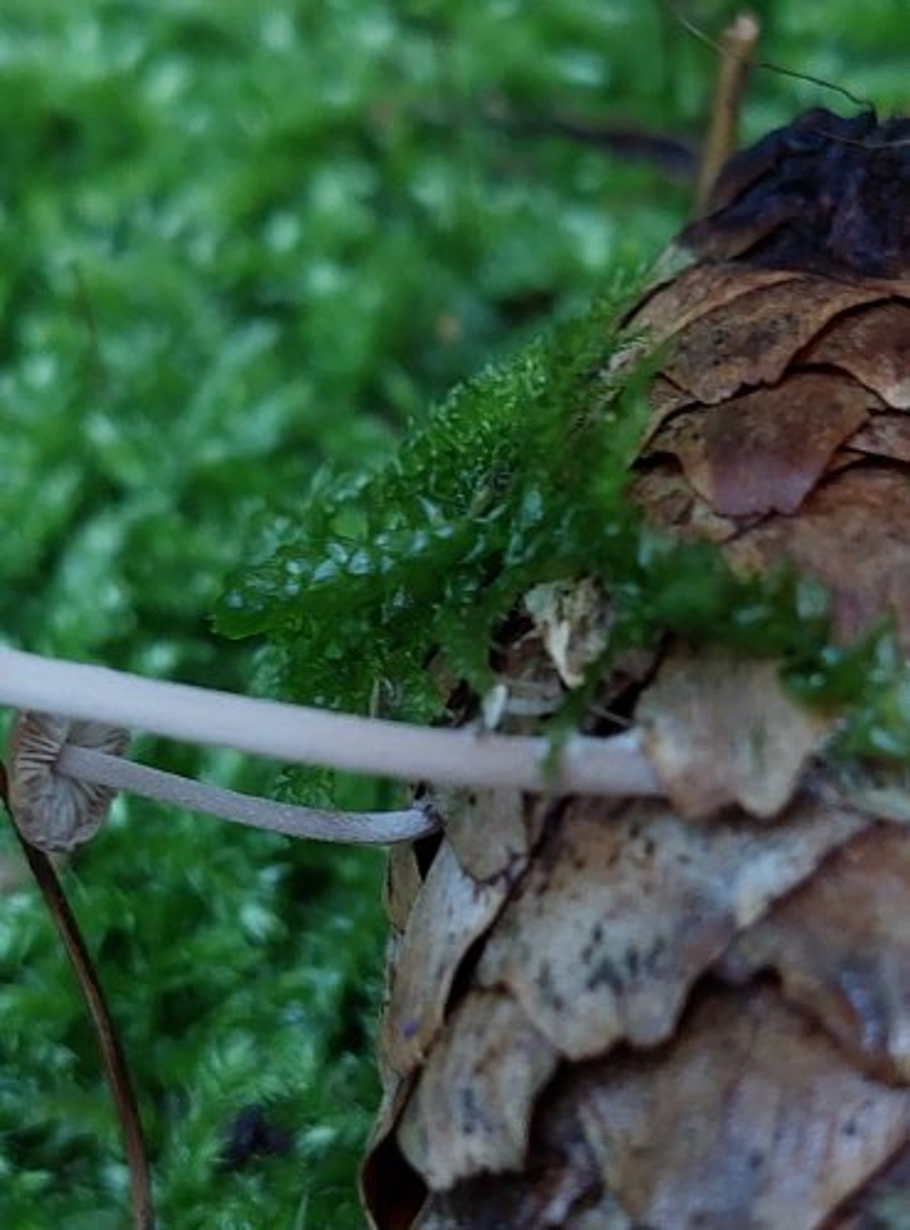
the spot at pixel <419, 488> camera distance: 10.5 cm
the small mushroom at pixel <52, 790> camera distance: 10.0 cm
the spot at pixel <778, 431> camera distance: 9.4 cm
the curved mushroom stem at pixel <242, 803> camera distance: 9.8 cm
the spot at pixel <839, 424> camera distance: 9.4 cm
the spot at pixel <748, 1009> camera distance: 8.6 cm
